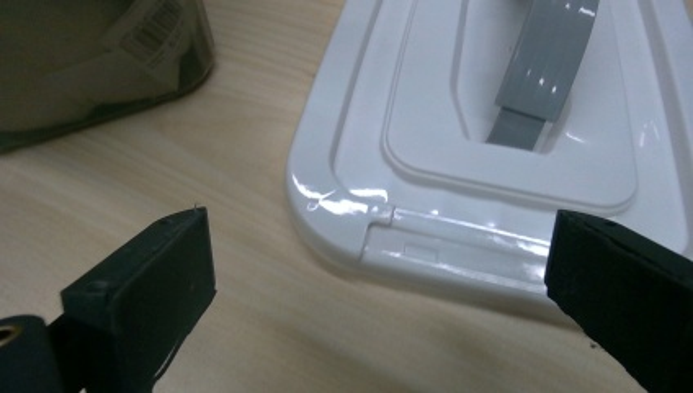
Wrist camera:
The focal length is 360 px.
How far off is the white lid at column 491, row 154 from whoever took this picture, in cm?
13.9 centimeters.
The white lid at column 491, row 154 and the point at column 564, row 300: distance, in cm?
7.0 centimeters.
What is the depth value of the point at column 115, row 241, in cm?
13.9 centimeters.
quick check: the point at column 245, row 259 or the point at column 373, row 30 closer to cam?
The point at column 245, row 259.
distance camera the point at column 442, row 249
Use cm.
12.5 centimeters.
